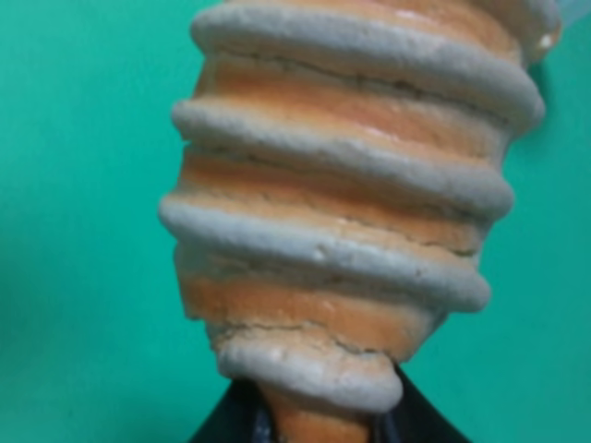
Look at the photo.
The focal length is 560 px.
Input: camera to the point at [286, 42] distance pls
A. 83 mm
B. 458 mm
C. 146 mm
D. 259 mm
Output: A
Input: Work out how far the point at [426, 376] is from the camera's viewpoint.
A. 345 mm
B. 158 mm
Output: A
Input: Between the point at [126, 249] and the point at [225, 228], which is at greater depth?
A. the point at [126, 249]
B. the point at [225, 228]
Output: A
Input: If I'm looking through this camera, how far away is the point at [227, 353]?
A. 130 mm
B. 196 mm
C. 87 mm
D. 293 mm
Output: C
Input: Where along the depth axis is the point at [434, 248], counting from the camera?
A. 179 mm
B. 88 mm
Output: B
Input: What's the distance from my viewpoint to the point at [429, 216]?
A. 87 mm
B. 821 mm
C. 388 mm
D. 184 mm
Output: A
